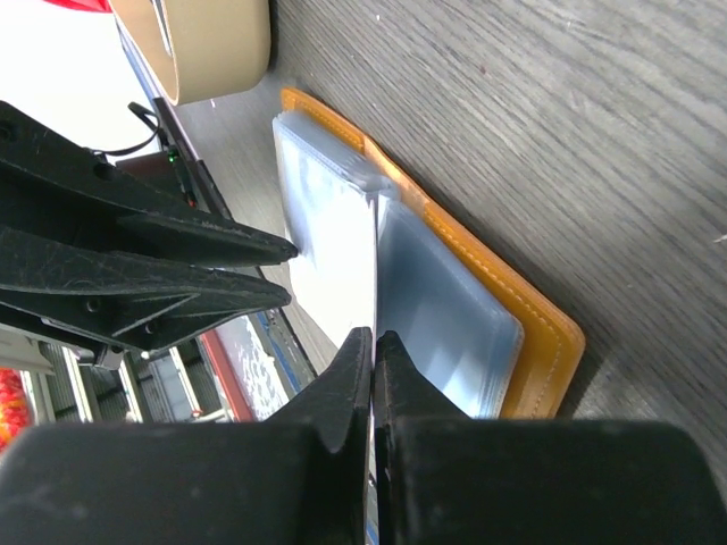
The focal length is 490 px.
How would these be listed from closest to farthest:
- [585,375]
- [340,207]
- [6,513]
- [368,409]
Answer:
[6,513] < [368,409] < [585,375] < [340,207]

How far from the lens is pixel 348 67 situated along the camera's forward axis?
16.3 cm

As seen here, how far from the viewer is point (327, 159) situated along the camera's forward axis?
0.542 feet

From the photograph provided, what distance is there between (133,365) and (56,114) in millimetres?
3651

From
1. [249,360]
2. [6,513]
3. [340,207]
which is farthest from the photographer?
[249,360]

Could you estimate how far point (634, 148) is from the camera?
84 millimetres

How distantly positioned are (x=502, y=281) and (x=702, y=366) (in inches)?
1.78

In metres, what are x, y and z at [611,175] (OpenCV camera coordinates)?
(0.046, -0.018, 0.090)

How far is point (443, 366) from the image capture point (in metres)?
0.140

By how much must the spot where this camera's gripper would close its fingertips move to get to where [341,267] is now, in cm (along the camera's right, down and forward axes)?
(-1.1, -2.2, 3.3)

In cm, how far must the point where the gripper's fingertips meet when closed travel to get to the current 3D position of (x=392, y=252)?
2.7

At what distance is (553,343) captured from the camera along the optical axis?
0.108 metres

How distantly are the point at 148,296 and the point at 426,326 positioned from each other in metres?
0.126

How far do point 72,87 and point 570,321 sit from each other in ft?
2.568

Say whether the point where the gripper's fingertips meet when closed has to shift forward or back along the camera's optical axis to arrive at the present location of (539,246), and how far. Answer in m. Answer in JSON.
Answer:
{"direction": "back", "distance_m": 0.037}

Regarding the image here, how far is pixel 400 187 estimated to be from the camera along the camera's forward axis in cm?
15.0

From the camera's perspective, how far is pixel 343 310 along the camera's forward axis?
197 millimetres

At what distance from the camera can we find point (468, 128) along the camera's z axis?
12.1cm

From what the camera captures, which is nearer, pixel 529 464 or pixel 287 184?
pixel 529 464

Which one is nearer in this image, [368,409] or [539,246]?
[368,409]

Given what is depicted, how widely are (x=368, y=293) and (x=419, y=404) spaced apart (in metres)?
0.084

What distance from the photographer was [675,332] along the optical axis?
0.088 m

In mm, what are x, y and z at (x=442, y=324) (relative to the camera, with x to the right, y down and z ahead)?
(22, 14, 135)

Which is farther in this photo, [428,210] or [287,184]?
[287,184]

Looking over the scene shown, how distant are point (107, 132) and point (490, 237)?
31.14 inches

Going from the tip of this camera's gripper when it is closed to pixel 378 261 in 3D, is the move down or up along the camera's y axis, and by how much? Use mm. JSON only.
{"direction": "up", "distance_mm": 23}

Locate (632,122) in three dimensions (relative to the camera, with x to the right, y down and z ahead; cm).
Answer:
(4.6, -2.6, 8.3)
